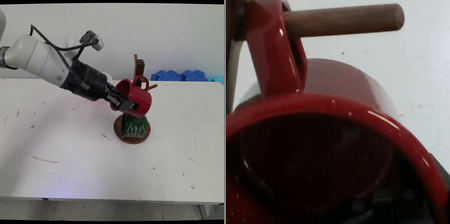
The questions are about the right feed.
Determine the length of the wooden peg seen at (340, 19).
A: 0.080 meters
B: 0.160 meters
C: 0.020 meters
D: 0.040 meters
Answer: D: 0.040 meters
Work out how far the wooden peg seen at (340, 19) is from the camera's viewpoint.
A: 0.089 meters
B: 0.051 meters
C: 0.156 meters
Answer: C: 0.156 meters
